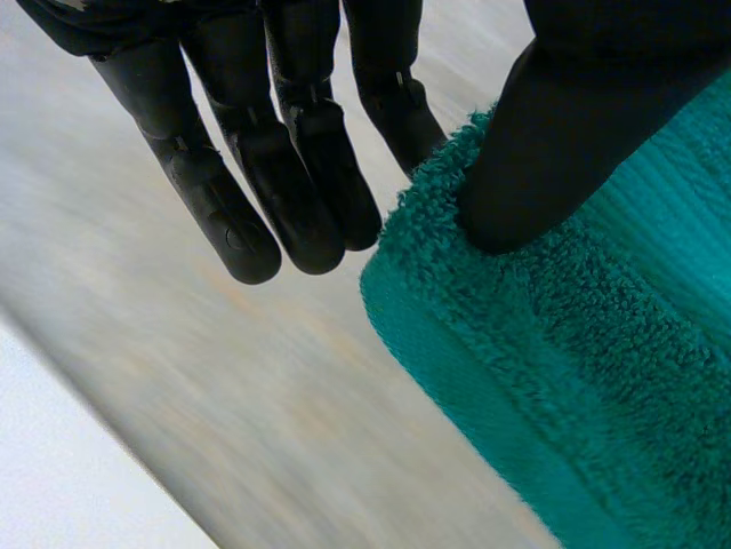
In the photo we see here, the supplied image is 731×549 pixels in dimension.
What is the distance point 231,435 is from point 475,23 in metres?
0.582

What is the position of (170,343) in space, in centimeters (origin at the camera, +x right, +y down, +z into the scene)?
(-23.7, 7.9, 54.2)

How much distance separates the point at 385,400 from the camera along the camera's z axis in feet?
1.694

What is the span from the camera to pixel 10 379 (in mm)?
544

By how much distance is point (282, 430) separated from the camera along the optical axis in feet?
1.708

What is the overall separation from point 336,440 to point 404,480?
0.089m

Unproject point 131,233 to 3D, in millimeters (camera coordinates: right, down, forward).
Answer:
(-295, -56, 562)

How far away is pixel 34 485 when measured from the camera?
50.7 cm

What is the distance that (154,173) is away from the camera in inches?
22.23

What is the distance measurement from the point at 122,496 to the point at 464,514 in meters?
0.389

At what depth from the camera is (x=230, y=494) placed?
517 millimetres

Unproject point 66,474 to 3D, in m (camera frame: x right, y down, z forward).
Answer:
(-0.346, 0.226, 0.513)

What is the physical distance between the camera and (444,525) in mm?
498

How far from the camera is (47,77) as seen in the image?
597 mm

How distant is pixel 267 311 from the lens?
0.535 metres

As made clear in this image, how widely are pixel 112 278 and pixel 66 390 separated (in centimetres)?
14.8

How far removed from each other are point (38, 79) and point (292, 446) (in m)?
0.591

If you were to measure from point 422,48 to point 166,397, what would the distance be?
1.739ft
